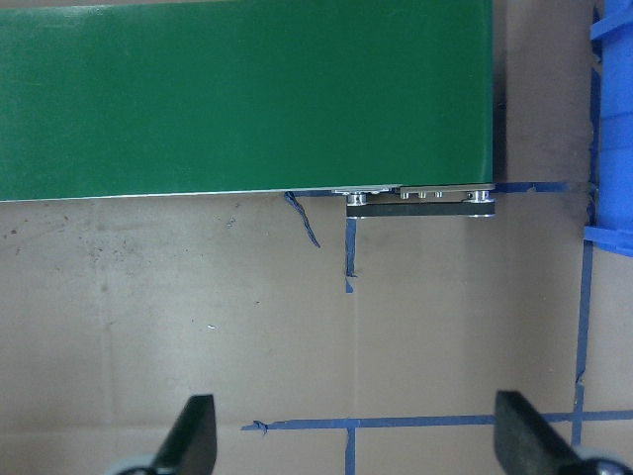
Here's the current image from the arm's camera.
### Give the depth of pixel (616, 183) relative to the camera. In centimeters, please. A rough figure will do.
I'd say 42 cm.

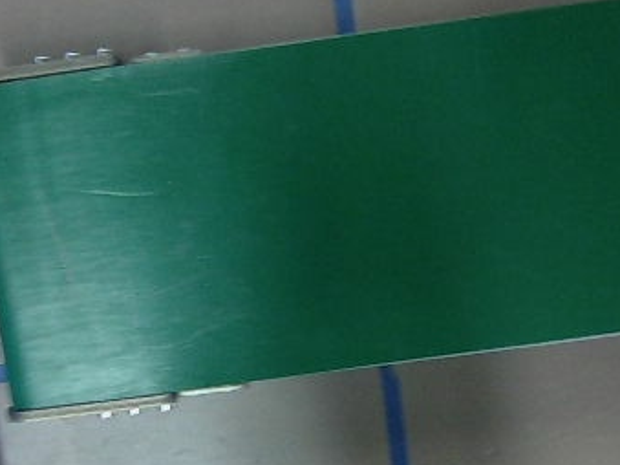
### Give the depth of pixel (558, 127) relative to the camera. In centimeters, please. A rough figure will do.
I'd say 40 cm.

